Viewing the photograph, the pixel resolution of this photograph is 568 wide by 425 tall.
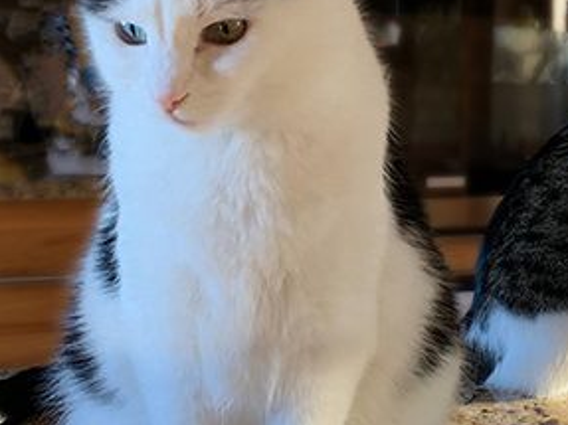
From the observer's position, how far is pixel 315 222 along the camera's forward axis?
0.71 m

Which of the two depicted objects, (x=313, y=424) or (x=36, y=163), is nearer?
(x=313, y=424)

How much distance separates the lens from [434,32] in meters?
2.27

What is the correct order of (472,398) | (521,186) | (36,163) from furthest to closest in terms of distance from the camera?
(36,163)
(521,186)
(472,398)

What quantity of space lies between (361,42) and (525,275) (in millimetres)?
518

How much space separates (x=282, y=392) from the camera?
0.74m

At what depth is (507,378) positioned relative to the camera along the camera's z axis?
1.11 metres

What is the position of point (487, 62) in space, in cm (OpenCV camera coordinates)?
(45, -33, 232)

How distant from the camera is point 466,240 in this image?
227 cm

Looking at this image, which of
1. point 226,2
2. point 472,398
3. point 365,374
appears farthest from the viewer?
point 472,398

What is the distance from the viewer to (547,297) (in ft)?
3.82

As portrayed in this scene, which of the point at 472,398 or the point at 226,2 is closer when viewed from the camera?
the point at 226,2

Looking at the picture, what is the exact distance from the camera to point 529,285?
119 centimetres

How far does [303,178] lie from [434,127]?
164 cm

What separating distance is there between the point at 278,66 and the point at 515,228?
0.63 meters

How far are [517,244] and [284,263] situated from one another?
60 centimetres

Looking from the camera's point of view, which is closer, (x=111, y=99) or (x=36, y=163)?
(x=111, y=99)

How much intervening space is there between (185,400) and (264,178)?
0.17 m

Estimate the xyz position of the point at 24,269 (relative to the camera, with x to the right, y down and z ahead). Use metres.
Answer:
(-0.50, 0.11, 2.12)

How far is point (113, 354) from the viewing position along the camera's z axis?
0.87 meters

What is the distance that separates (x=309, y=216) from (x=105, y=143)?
9.3 inches

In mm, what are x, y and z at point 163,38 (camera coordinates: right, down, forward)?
(-76, -111, 690)

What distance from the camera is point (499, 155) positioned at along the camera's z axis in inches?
92.2
